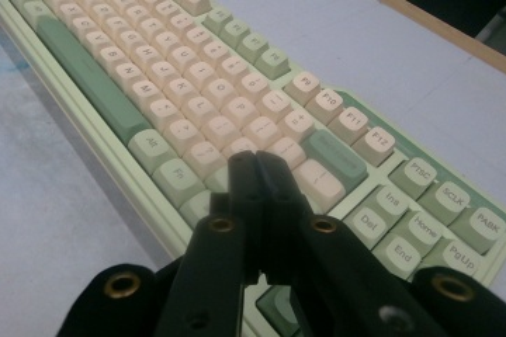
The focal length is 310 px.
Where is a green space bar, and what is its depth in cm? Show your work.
Location: (114, 106)
Opposite edges: (78, 87), (102, 67)
Apparent size = √((102 − 78)² + (87 − 67)²) = 31 px
Real size ≈ 1.8 cm
Depth = focal length × real size ÷ apparent size = 310 × 1.8 ÷ 31 = 18.0 cm
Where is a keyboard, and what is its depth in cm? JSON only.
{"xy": [180, 91], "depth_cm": 18.0}
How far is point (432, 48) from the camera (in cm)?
32.3
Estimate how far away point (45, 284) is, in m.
0.14
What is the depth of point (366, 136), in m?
0.17
